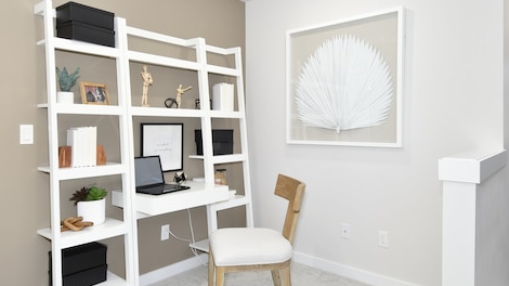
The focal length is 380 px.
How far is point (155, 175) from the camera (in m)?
2.750
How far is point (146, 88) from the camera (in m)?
2.754
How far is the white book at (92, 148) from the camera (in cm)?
230.7
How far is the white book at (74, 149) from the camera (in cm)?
224.0
